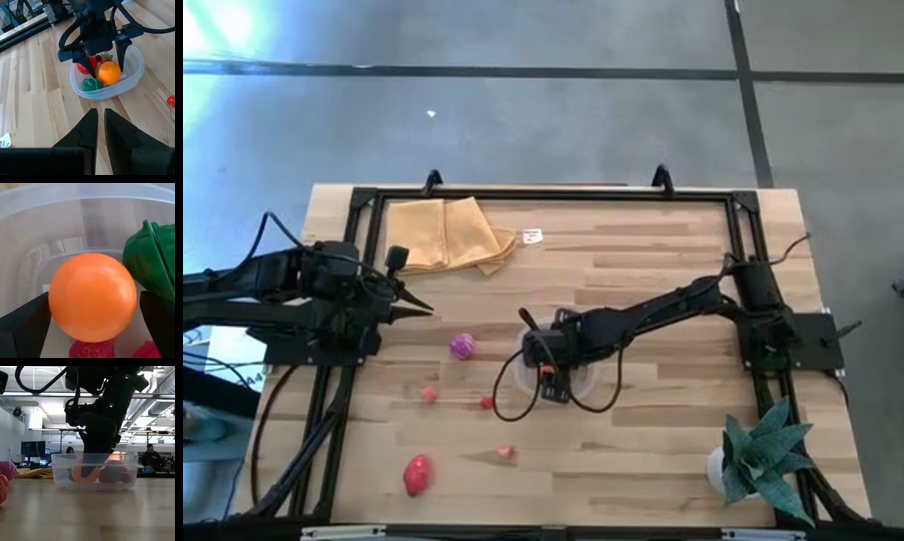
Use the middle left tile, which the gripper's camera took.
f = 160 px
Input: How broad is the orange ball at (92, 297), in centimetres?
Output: 4.8 centimetres
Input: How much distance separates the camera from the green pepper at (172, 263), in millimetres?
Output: 82 millimetres
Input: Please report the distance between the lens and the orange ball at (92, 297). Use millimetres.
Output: 81 millimetres
